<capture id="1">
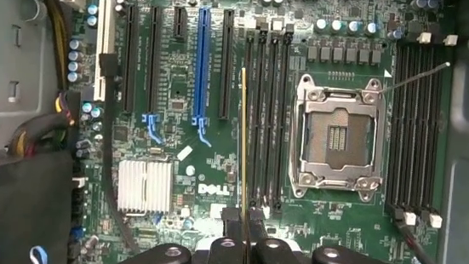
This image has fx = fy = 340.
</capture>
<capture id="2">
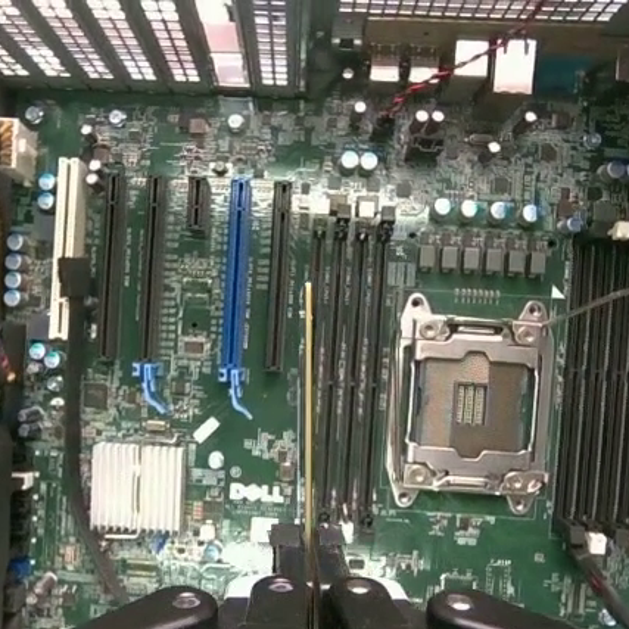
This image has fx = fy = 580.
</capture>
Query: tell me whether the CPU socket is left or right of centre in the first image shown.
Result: right
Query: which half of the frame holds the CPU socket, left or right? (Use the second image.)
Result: right
